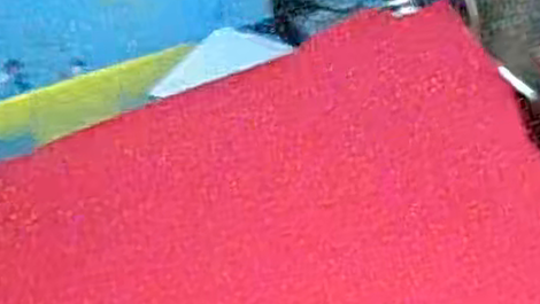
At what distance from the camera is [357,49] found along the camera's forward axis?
0.76 m

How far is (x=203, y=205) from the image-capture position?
65.6 cm

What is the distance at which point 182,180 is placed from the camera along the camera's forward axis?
0.67m

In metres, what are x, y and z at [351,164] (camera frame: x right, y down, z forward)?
(0.064, 0.010, 0.669)

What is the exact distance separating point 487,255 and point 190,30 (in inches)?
16.57

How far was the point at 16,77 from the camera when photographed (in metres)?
0.84

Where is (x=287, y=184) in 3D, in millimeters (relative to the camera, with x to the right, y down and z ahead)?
(14, 25, 667)

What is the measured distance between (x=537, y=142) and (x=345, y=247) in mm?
161

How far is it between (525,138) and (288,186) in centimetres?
18.3

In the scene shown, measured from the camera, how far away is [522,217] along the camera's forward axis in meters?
0.59

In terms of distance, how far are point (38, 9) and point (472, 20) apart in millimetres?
422

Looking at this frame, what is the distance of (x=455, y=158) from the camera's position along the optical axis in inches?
25.31

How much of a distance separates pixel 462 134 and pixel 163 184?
0.23 meters

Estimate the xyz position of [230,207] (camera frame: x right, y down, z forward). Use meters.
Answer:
(-0.030, 0.042, 0.656)

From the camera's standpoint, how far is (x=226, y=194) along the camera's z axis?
0.66m

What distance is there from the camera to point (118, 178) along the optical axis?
2.164 ft

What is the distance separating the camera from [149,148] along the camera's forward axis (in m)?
0.68

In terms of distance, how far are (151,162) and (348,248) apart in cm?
16.8
